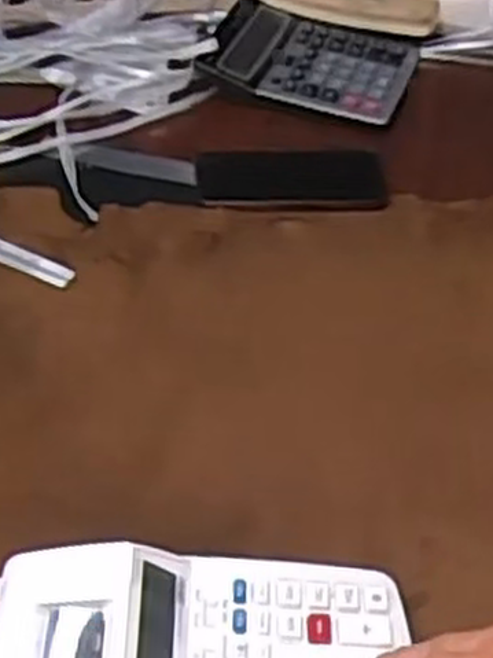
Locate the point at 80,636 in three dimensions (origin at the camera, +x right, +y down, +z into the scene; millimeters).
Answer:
(-86, 160, 544)

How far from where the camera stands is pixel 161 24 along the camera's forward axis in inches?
44.03

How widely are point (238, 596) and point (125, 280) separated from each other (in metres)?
0.317

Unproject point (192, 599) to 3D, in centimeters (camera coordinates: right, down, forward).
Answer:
(-2.9, 14.9, 57.7)

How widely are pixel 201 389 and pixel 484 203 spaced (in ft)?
1.133

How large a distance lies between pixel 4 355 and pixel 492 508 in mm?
349

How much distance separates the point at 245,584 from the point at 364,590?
6.8 centimetres

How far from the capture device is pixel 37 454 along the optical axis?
68.1 cm

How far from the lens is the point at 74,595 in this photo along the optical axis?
1.826 ft

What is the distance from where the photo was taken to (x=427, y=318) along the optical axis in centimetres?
78.8

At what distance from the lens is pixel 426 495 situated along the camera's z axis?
677 millimetres

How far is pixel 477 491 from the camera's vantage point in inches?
26.74

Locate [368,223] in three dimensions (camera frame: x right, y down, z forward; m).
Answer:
(0.101, -0.086, 0.893)

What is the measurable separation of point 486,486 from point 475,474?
1.1 cm

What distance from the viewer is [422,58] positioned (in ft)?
3.626

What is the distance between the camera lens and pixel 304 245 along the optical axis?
2.810ft

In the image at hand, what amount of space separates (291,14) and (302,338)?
504mm

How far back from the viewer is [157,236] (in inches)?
33.97
